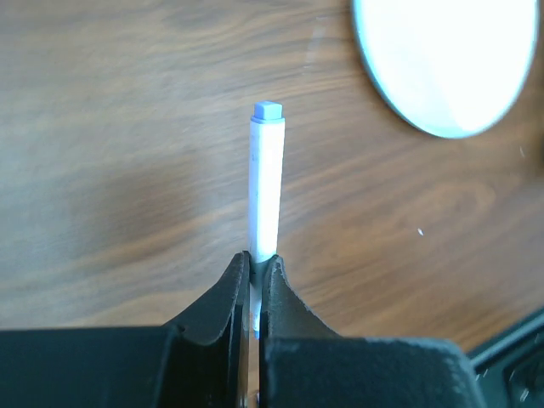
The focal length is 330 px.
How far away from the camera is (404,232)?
307 mm

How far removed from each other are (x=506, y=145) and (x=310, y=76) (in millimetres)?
243

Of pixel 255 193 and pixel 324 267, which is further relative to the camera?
pixel 324 267

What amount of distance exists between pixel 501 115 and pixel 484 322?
9.08 inches

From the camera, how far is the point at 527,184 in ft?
1.224

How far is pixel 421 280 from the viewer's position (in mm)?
325

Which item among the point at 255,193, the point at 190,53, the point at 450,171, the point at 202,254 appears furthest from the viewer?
the point at 450,171

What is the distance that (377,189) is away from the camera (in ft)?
0.947

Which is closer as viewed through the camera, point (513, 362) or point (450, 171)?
point (450, 171)

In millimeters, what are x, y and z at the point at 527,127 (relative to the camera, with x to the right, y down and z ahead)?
(275, -87, 360)

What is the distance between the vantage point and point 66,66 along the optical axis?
188 mm

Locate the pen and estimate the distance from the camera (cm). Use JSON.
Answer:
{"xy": [265, 182], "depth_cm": 12.6}

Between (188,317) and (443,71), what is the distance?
1.007 feet

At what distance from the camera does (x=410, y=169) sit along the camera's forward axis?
0.300 metres

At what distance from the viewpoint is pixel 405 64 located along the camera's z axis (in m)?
0.273

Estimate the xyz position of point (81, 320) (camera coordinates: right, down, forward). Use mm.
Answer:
(-125, 73, 209)

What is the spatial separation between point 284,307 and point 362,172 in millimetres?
213

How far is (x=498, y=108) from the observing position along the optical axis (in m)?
0.319
